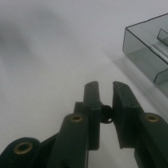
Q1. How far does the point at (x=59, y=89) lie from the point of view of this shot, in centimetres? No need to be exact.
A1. 18 cm.

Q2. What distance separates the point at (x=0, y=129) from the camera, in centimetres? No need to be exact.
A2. 16 cm.

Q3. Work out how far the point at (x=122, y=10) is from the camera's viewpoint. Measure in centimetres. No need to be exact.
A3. 28 cm.

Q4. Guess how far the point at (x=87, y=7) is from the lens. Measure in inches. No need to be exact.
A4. 12 in.

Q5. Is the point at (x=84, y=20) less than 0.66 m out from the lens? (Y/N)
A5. Y.

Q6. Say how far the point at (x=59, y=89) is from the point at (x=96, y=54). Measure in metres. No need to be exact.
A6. 0.07 m.

